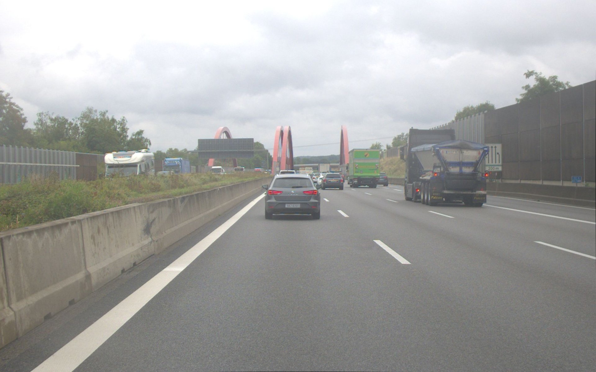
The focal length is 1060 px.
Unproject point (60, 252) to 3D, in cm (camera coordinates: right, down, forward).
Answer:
(-247, 73, 1114)

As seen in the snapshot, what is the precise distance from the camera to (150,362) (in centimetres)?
843

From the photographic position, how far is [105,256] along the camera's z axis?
13.5 metres

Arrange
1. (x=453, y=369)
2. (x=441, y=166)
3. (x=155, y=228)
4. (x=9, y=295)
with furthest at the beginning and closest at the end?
(x=441, y=166), (x=155, y=228), (x=9, y=295), (x=453, y=369)

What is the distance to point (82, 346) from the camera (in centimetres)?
913

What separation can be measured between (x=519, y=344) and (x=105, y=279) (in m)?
5.76

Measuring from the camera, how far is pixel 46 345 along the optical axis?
9173 millimetres

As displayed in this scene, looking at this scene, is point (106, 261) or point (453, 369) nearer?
point (453, 369)

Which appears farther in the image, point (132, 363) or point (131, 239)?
point (131, 239)

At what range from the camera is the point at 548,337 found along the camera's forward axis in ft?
32.2

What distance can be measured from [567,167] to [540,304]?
5231 centimetres

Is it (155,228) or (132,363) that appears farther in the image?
(155,228)

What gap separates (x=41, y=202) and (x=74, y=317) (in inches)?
432

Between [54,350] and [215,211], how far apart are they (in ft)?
73.9

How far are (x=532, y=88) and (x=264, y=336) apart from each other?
225 ft

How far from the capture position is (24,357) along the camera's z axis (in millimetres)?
8579

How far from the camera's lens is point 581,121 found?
59300 mm

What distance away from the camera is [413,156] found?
5830 centimetres

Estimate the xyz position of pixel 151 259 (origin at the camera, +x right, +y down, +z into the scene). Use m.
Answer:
(-2.34, 1.24, 17.23)

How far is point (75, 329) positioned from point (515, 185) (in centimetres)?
6131

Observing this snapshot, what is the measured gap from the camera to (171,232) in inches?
810

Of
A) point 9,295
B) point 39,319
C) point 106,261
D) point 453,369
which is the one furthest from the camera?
point 106,261

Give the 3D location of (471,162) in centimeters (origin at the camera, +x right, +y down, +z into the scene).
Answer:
(756, -83, 4577)
